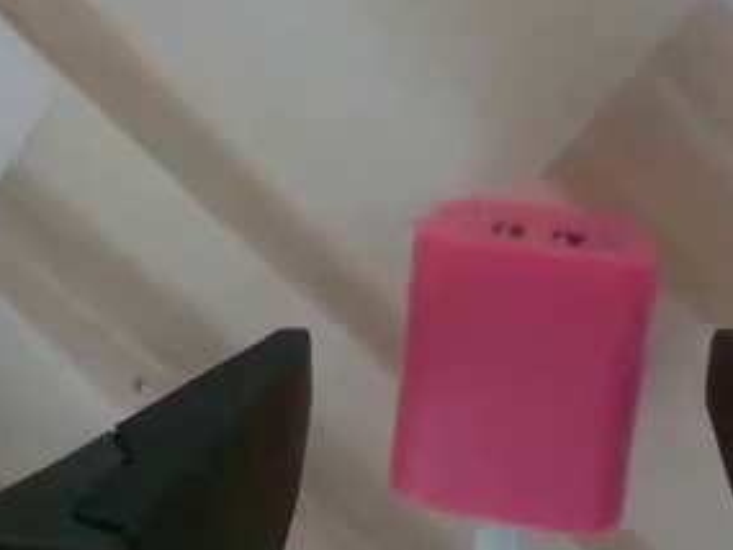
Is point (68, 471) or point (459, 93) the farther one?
point (459, 93)

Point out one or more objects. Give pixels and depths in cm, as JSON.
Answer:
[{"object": "pink plug-in charger block", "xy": [525, 366], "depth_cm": 10.7}]

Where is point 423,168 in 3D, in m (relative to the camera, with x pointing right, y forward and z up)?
(0.010, 0.138, 0.018)

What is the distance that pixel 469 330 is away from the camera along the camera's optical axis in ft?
0.355

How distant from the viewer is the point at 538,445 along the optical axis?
109mm

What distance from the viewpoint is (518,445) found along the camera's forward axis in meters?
0.110

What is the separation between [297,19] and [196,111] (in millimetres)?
25

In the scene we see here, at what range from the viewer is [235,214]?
0.150 m

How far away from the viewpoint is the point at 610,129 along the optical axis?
12.8cm

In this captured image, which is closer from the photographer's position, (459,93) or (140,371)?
(459,93)

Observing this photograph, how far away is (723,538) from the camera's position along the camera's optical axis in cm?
13.9

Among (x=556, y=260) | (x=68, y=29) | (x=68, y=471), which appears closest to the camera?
(x=68, y=471)

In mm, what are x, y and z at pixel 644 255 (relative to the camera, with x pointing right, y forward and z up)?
(36, 105, 2)

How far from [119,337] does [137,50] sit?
0.054 metres

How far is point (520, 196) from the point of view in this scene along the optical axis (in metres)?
0.135

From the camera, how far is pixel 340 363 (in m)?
0.151

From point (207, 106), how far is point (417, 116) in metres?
0.038

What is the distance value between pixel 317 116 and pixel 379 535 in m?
0.077
